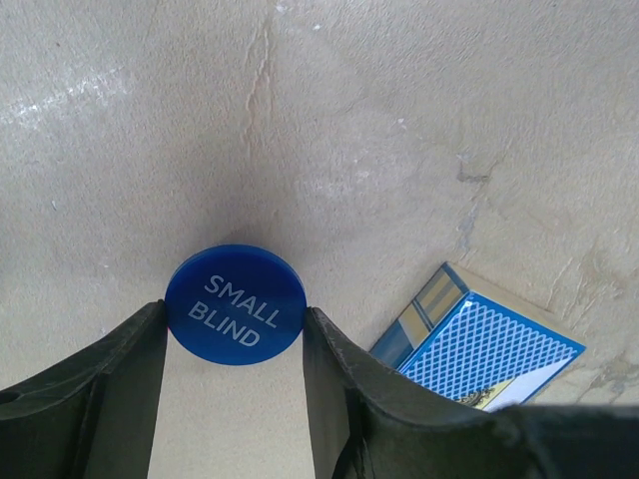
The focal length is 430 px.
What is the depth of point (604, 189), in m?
0.160
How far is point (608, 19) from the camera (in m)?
0.131
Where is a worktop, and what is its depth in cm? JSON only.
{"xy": [129, 120], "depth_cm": 13.7}
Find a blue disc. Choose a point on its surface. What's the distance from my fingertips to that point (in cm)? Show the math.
Where the fingertips would meet: at (235, 312), depth: about 14.8 cm
Blue disc: at (235, 304), depth: about 14.4 cm
Ahead = object depth - fingertip depth = 14.4 - 14.8 = -0.4 cm
Right of the fingertips: about 0.0 cm
Down from the fingertips: about -0.3 cm
Distance = sqrt(ahead^2 + right^2 + down^2) = sqrt((-0.4)^2 + 0.0^2 + (-0.3)^2) = 0.5 cm
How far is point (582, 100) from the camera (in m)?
0.143
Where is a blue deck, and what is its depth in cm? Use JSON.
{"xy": [487, 351], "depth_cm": 16.8}
